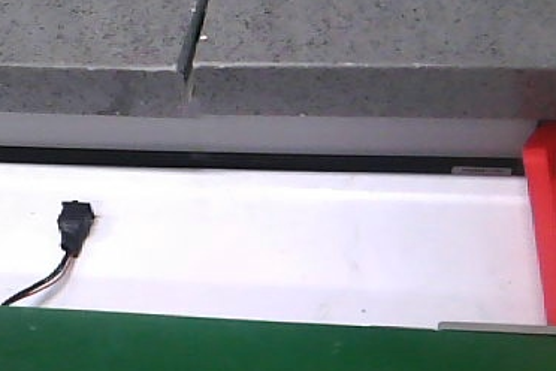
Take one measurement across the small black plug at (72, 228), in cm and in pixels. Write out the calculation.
Physical span ≈ 3.7 cm
Edges: (65, 251), (81, 203)
Span in the image = √((81 - 65)² + (251 - 203)²) = 51 px
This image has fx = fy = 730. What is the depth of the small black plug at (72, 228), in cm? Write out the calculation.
Depth = focal length · physical span / span in the image = 730 · 3.7 / 51 = 53.0 cm
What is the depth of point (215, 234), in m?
0.500
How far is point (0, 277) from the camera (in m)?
0.497
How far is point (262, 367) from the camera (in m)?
0.354
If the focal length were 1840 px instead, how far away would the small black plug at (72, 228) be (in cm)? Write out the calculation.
Depth = focal length · physical span / span in the image = 1840 · 3.7 / 51 = 133.5 cm
